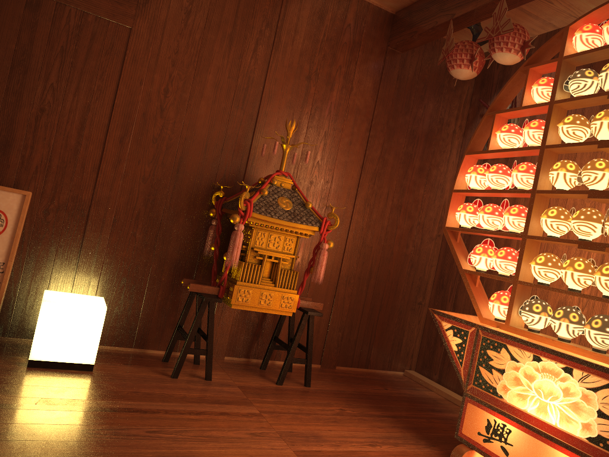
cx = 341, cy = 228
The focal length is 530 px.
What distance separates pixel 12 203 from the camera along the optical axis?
2.67 meters

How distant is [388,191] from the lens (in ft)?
12.4

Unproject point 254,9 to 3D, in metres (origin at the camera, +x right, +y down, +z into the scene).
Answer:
(-0.54, -1.35, 3.24)

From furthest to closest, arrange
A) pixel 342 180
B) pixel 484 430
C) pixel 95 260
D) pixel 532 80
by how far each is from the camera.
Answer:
pixel 342 180 > pixel 95 260 > pixel 532 80 > pixel 484 430

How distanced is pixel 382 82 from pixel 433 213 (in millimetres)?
1047

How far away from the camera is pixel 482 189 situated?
3022 mm

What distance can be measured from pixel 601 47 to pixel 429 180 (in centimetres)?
173

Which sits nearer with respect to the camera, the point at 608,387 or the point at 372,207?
the point at 608,387

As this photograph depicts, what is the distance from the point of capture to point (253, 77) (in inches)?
129

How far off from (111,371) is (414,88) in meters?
2.70

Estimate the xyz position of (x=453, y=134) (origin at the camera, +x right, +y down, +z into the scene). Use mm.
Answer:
(858, -716, 4020)

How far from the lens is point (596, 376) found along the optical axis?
6.33ft

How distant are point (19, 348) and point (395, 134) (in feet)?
8.66

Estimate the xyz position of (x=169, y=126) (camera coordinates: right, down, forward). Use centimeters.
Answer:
(-100, -59, 306)

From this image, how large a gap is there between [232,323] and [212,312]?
0.56 meters

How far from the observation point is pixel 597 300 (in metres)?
2.12

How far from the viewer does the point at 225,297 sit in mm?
2900

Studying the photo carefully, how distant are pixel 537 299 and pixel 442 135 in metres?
1.86

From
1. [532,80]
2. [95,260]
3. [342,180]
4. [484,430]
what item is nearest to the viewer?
[484,430]

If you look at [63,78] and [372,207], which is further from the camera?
[372,207]

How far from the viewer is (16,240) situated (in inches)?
104

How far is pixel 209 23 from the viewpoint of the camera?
313cm

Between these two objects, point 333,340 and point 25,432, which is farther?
point 333,340
